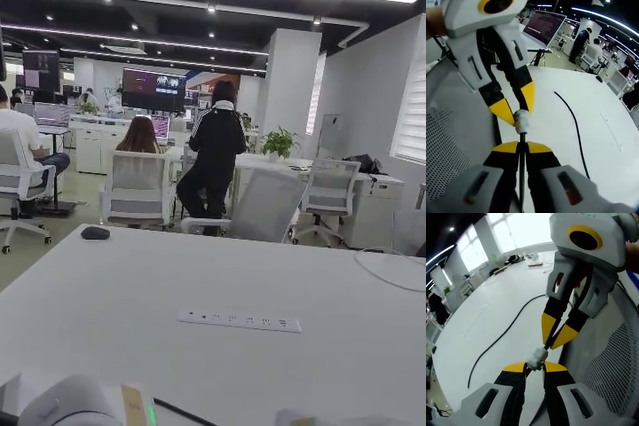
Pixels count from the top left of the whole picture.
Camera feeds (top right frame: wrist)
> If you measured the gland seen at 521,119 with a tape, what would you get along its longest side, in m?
About 0.029 m.
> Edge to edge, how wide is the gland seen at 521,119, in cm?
About 1.6 cm.
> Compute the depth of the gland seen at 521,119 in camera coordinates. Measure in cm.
About 12.5 cm.
